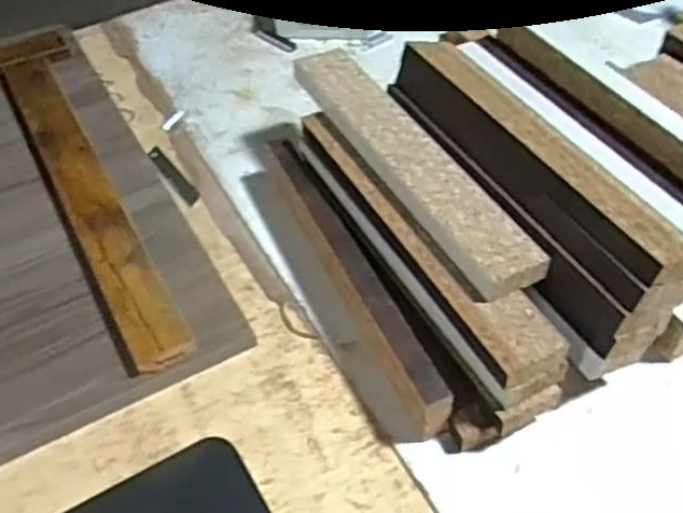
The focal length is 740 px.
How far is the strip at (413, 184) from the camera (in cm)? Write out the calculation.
Edge pixels: (296, 60), (523, 288)
Real size ≈ 26.5 cm
Size in pixels = √((523 - 296)² + (288 - 60)²) = 322 px
Distance = focal length · real size / size in pixels = 740 · 26.5 / 322 = 60.9 cm
